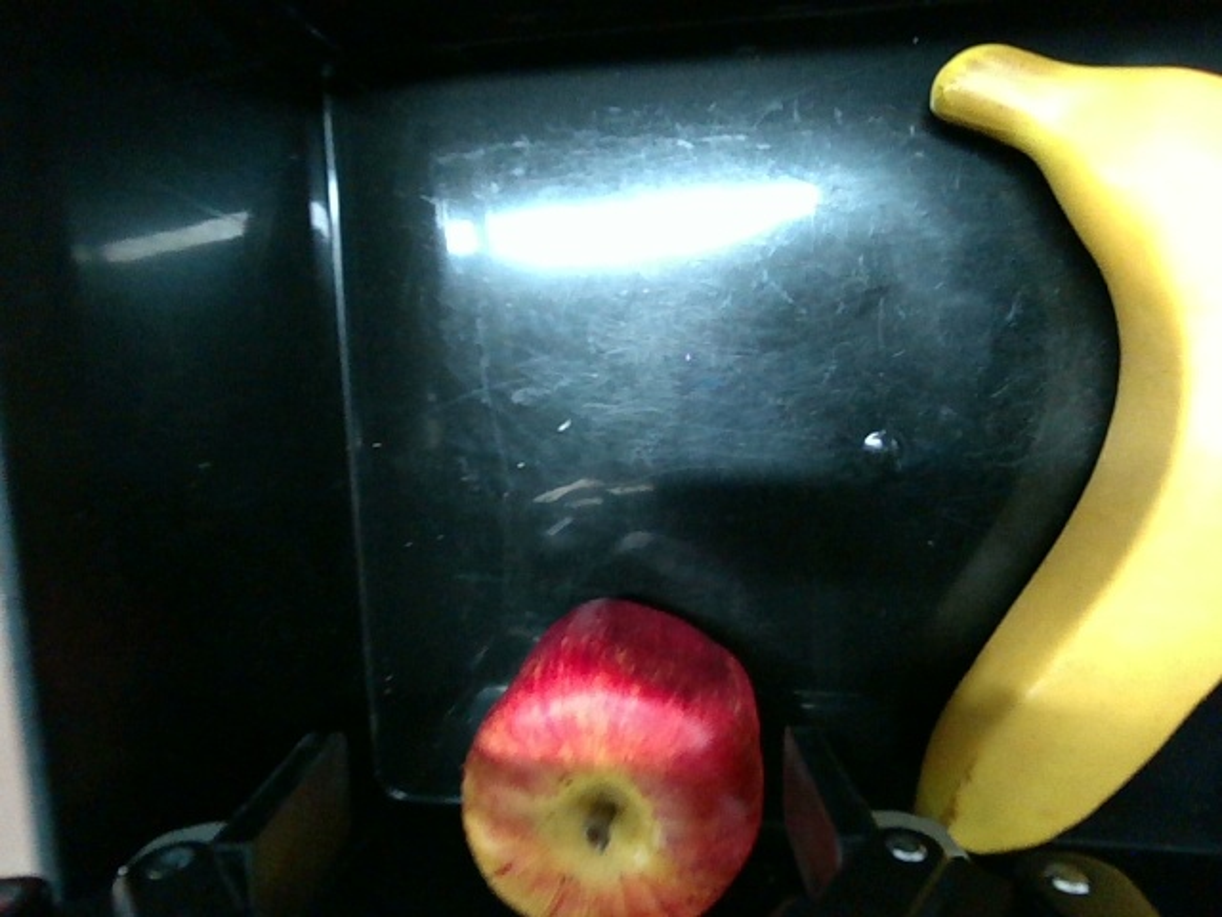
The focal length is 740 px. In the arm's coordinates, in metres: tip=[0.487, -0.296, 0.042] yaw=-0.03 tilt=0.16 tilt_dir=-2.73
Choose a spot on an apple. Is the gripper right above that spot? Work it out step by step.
Apple: at (613, 761)
Where the gripper would land: (570, 746)
Error right in the image ≈ 0.012 m
Error up in the image ≈ 0.004 m
Image right, in the arm's axes = (cos(yaw), sin(yaw)) = (cos(-0.03), sin(-0.03)) = (1.000, -0.030)
Image up, in the arm's axes = (-sin(yaw), cos(yaw)) = (0.030, 1.000)
Move = error right · image right + error up · image up = 0.012 · (1.000, -0.030) + 0.004 · (0.030, 1.000) = (0.012, 0.004) m
New position = tip + move = (0.487, -0.296) + (0.012, 0.004) = (0.499, -0.292) m
Length of the move = √(0.012² + 0.004²) = 0.013 m
Lined up (within 0.02 m)? 0.013 < 0.02, so yes
